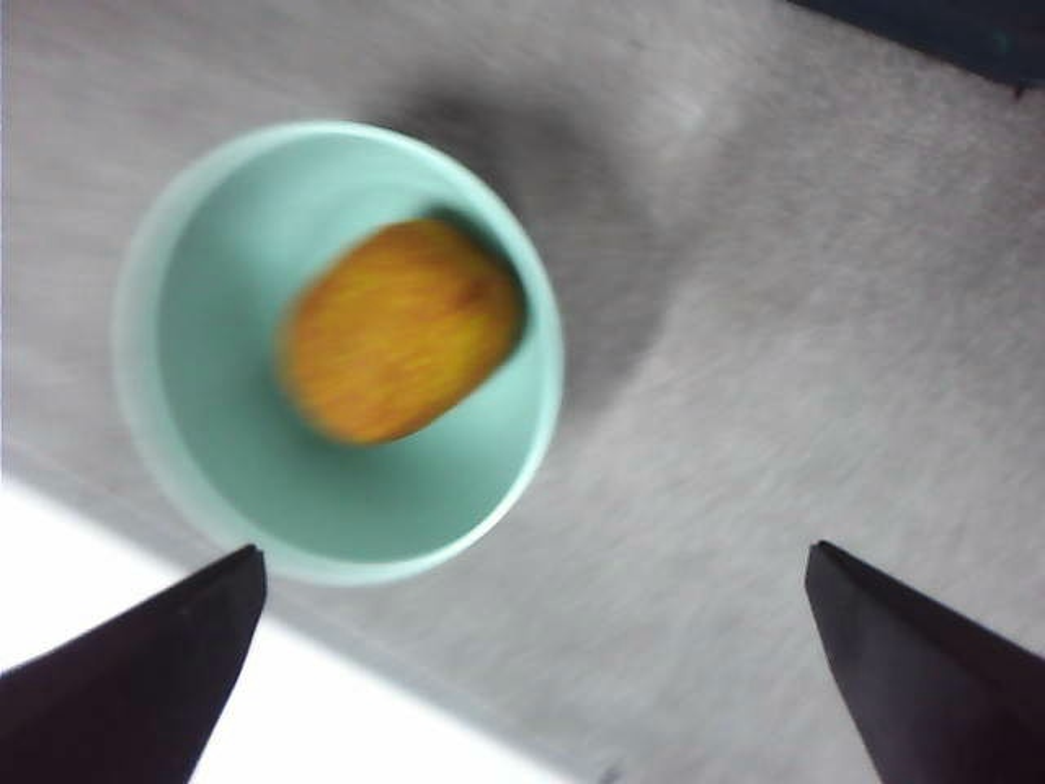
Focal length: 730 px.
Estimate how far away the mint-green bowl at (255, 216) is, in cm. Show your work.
Physical span ≈ 12.4 cm
Edges: (338, 123), (338, 582)
Span in pixels = 582 - 123 = 459 px
Distance from the camera = focal length × physical span / span in pixels = 730 × 12.4 / 459 = 19.7 cm
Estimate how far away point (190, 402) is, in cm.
21.8
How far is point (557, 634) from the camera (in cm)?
25.6
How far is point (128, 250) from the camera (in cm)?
26.4
